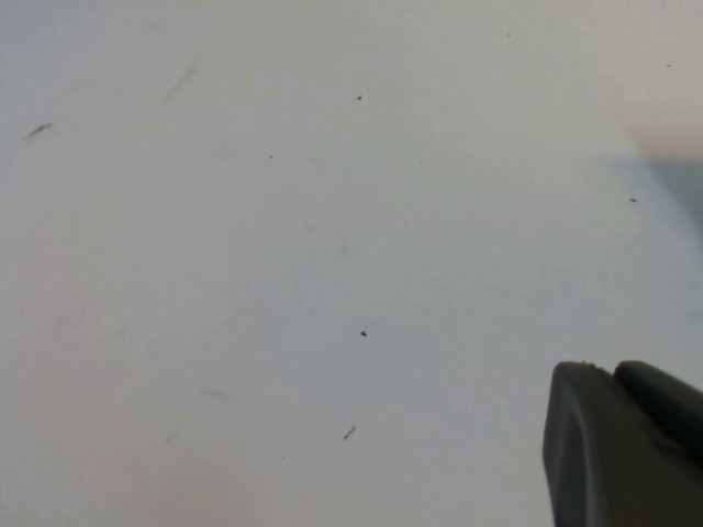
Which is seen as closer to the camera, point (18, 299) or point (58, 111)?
point (18, 299)

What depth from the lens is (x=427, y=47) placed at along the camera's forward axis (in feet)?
1.61

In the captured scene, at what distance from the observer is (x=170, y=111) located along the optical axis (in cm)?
46.8

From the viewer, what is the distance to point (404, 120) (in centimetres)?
43.8

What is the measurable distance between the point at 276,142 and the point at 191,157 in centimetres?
5.6

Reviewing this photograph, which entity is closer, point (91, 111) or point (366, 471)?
point (366, 471)

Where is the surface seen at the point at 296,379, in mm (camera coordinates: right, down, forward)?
(-24, 49, 306)

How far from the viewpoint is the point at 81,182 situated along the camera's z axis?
0.42m

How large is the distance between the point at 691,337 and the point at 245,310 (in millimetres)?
210

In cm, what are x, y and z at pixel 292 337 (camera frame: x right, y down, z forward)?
(-2.7, 3.2, 32.3)

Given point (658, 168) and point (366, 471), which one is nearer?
point (366, 471)

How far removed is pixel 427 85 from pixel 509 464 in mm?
284

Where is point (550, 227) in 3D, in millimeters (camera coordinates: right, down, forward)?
(109, -24, 358)

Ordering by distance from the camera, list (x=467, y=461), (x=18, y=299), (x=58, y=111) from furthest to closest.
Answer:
(x=58, y=111), (x=18, y=299), (x=467, y=461)

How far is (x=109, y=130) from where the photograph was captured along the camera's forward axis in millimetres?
459

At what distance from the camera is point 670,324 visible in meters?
0.31

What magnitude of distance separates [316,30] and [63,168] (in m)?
0.22

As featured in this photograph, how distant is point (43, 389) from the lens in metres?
0.32

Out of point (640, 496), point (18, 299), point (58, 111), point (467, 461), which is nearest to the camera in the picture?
point (640, 496)

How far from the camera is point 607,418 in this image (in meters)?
0.09

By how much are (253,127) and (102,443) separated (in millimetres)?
236

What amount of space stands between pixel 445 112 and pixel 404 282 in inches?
5.98

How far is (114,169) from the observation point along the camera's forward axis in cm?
42.9
